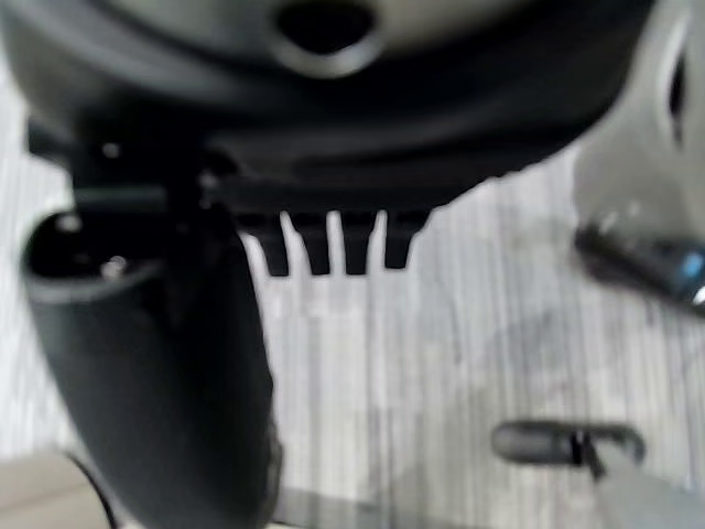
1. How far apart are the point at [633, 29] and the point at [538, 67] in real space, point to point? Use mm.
14 mm
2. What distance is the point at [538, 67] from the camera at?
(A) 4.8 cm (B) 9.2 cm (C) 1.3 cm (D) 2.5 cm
A
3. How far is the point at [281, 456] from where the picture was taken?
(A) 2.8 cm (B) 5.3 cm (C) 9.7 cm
C
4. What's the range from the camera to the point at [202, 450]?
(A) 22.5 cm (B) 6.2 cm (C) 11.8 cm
B
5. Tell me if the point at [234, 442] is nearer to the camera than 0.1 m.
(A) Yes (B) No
A
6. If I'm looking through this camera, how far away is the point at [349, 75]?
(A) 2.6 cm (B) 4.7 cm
B
